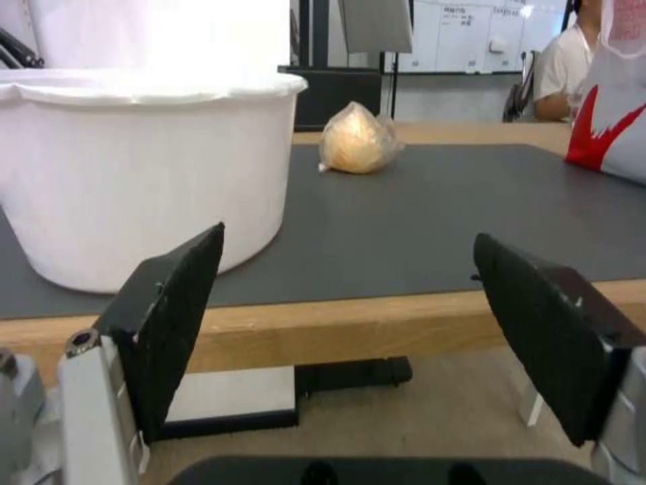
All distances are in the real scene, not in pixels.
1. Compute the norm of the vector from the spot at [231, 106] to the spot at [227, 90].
approximately 0.7cm
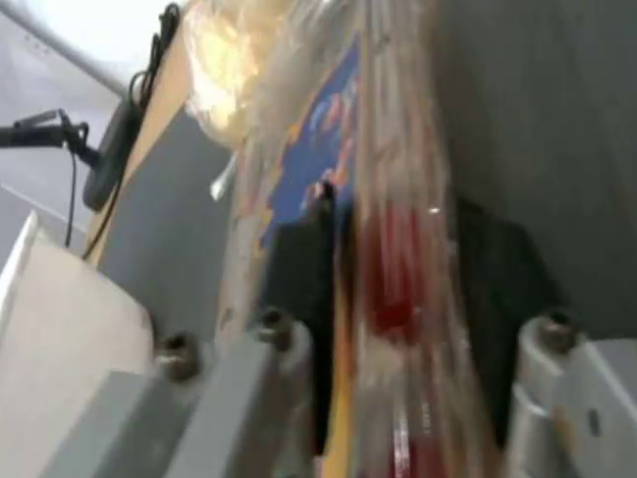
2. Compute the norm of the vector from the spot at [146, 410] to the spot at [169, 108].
approximately 55.2cm
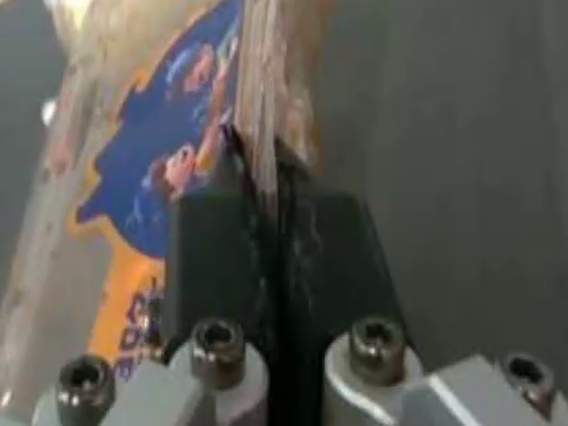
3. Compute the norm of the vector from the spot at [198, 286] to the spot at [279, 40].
approximately 5.8cm
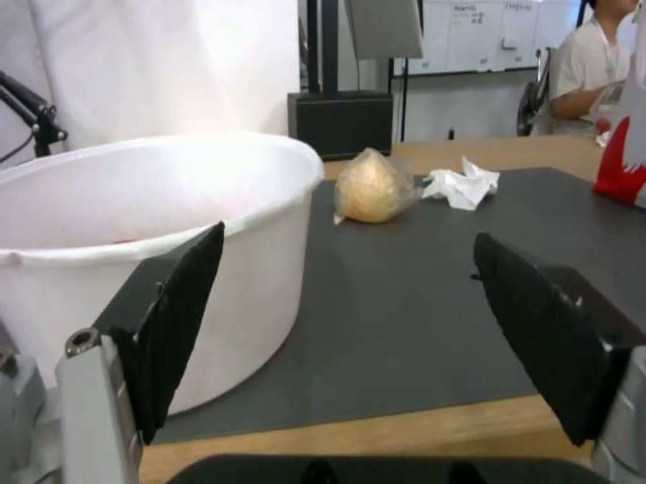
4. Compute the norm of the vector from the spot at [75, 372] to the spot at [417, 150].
approximately 72.5cm
